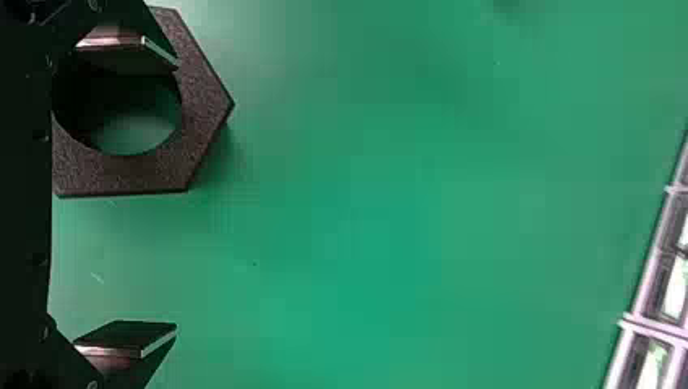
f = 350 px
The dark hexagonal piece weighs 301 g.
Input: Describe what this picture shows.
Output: A black gripper is at the left of a green surface, with one of its fingers over a dark hexagonal ring with a round hole, and part of a clear, pale-framed object shows at the right edge.
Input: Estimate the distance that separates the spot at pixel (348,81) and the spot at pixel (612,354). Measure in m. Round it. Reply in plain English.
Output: Straight-line distance, the spot at pixel (348,81) to the spot at pixel (612,354): 0.41 m.
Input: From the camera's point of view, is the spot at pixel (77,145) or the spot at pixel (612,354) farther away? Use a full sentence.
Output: Comparing the spot at pixel (612,354) with the spot at pixel (77,145), the object at greater depth is the spot at pixel (612,354).
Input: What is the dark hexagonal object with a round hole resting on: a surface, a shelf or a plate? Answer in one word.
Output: Surface
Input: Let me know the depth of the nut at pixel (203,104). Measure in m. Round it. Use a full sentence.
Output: From the lens, the nut at pixel (203,104) is about 0.17 m away.
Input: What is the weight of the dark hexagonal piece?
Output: 301 g
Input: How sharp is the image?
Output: Slightly soft and grainy
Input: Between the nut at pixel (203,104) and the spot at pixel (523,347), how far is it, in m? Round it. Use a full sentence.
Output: From the spot at pixel (523,347) to the nut at pixel (203,104) it is 0.34 m.
